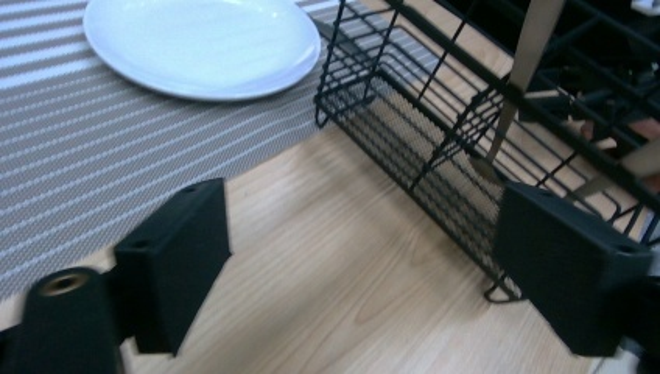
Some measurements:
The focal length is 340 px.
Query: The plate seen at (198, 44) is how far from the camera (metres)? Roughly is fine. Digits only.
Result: 0.31
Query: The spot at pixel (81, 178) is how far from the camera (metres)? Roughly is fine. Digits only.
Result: 0.21
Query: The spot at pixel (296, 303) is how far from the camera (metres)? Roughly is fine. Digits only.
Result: 0.20
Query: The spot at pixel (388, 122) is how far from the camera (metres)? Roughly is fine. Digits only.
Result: 0.32
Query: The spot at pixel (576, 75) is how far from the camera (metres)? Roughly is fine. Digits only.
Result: 0.34
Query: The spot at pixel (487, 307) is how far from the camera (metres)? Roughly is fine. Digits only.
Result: 0.23
